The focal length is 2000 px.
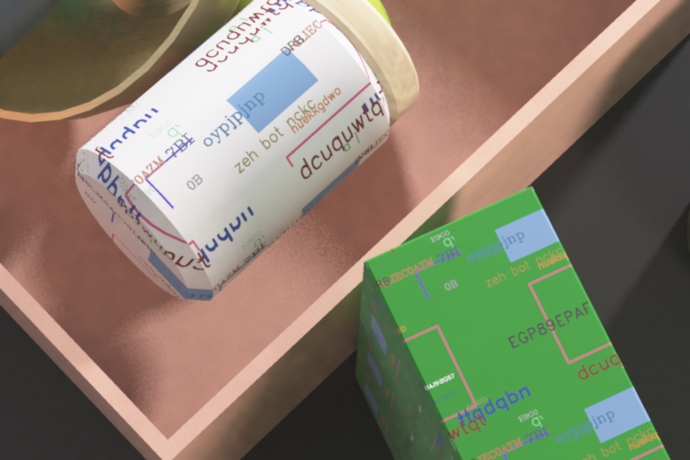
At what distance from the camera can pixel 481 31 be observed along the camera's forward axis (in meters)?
0.836

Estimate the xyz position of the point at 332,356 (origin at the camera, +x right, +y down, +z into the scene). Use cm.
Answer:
(-0.5, 4.9, 77.1)

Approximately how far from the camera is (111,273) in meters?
0.808

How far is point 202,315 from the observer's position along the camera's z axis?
2.639ft

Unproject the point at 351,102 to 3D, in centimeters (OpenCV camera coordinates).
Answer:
(0.2, -4.4, 69.1)

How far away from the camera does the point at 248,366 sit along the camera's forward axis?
680 mm

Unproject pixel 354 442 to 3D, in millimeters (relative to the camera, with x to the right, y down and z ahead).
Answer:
(4, 85, 795)

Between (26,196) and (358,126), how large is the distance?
7.16 inches

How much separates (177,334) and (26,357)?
62 millimetres

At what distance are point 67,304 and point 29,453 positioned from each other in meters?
0.062

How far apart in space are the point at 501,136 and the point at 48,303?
8.35 inches

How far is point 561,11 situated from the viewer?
839 millimetres

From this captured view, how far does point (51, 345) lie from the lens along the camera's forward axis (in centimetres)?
70.2

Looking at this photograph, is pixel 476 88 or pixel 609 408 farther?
pixel 476 88

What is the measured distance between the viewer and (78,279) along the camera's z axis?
0.808m

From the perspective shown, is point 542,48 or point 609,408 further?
point 542,48

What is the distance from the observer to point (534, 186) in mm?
822

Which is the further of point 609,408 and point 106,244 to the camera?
point 106,244

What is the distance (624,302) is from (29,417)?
0.801ft

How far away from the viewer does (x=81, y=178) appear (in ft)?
2.271

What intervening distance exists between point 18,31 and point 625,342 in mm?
272
